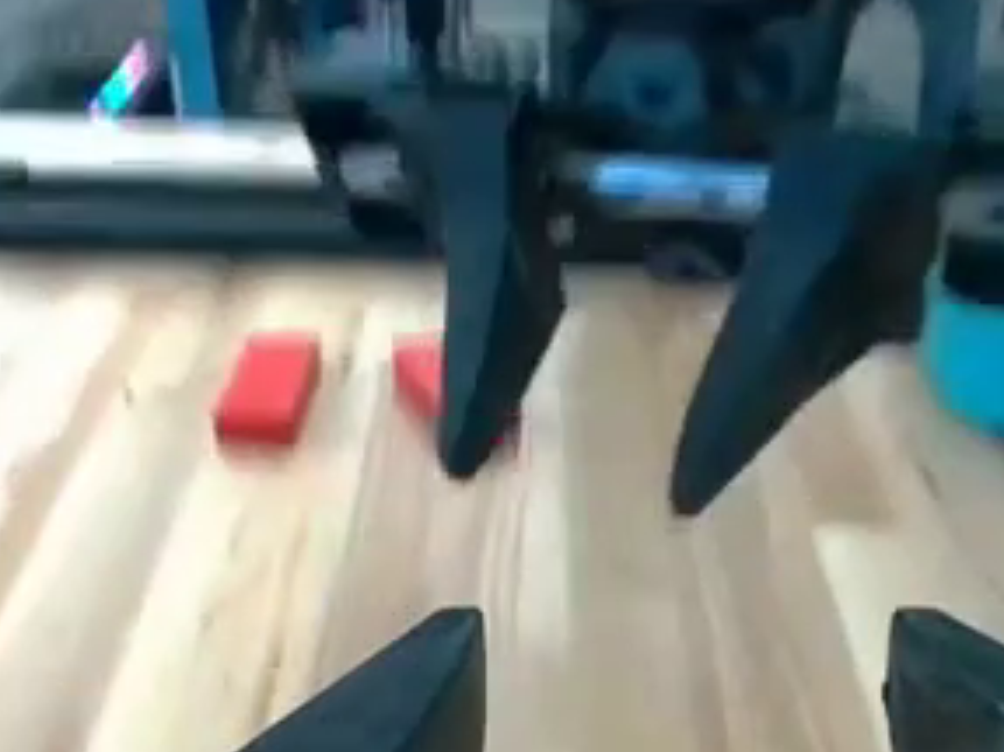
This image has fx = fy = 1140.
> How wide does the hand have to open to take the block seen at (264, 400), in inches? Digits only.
1.3
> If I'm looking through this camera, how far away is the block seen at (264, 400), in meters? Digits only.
0.429
